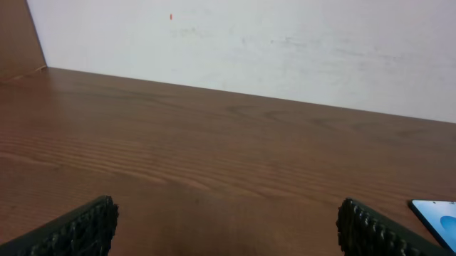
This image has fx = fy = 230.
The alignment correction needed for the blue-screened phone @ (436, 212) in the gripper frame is 283 millimetres right and 170 millimetres down.
